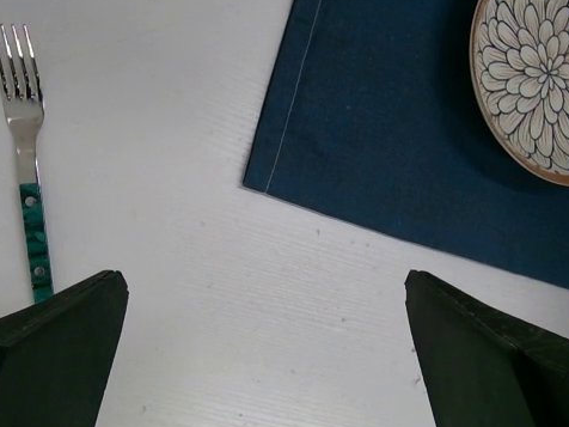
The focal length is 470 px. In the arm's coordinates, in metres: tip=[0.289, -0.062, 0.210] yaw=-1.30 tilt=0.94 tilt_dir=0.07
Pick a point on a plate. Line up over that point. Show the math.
Plate: pixel (568, 34)
Spot straight below the gripper: (201, 256)
Offset right in the picture: about 0.324 m
Offset up in the picture: about 0.195 m
Picture right, in the arm's axes = (cos(yaw), sin(yaw)) = (cos(-1.30), sin(-1.30)) = (0.267, -0.964)
Picture up, in the arm's axes = (-sin(yaw), cos(yaw)) = (0.964, 0.267)
Move = offset right * picture right + offset up * picture up = 0.324 * (0.267, -0.964) + 0.195 * (0.964, 0.267) = (0.274, -0.260) m
New position = tip + move = (0.289, -0.062) + (0.274, -0.260) = (0.563, -0.322) m
Distance to move = sqrt(0.274^2 + (-0.260)^2) = 0.378 m
Lined up to begin with (within 0.02 m)? 0.378 >= 0.02, so no
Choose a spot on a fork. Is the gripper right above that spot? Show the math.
Fork: pixel (20, 81)
Spot straight below the gripper: (201, 256)
Offset right in the picture: about -0.119 m
Offset up in the picture: about 0.116 m
Picture right, in the arm's axes = (cos(yaw), sin(yaw)) = (cos(-1.30), sin(-1.30)) = (0.267, -0.964)
Picture up, in the arm's axes = (-sin(yaw), cos(yaw)) = (0.964, 0.267)
Move = offset right * picture right + offset up * picture up = -0.119 * (0.267, -0.964) + 0.116 * (0.964, 0.267) = (0.080, 0.146) m
New position = tip + move = (0.289, -0.062) + (0.080, 0.146) = (0.369, 0.084) m
Distance to move = sqrt(0.080^2 + 0.146^2) = 0.166 m
Lined up (within 0.02 m)? 0.166 >= 0.02, so no
